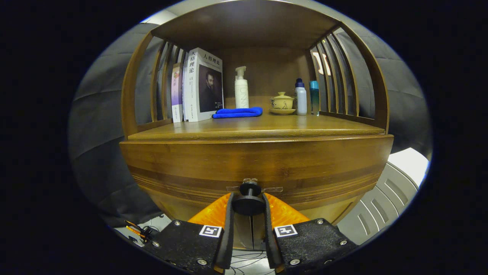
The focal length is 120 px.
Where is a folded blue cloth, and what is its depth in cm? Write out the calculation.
Location: (238, 112)
Endpoints: (213, 114), (262, 111)
Apparent span = √((262 − 213)² + (114 − 111)²) = 49 px
True span ≈ 14.2 cm
Distance = focal length × true span ÷ apparent span = 120 × 14.2 ÷ 49 = 34.8 cm
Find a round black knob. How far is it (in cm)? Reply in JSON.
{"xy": [248, 204], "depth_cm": 11.6}
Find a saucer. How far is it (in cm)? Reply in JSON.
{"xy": [283, 111], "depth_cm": 35.6}
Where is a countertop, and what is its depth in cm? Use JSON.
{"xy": [289, 128], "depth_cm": 14.9}
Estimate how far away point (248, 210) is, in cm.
11.5
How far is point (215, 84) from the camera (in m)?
0.369
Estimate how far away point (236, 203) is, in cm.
11.6
